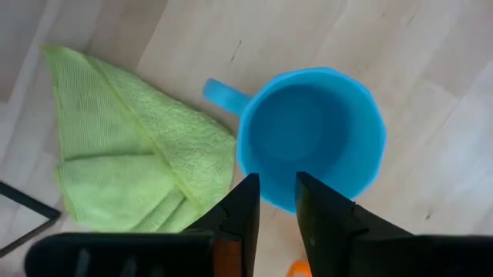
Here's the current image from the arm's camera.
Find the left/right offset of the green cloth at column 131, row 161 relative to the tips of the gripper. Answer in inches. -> Should be 4.5 inches to the left.
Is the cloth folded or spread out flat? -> Folded
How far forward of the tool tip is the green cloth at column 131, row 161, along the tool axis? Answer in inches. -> The green cloth at column 131, row 161: 4.1 inches.
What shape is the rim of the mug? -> Round
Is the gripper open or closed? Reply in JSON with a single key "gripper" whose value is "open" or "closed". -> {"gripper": "open"}
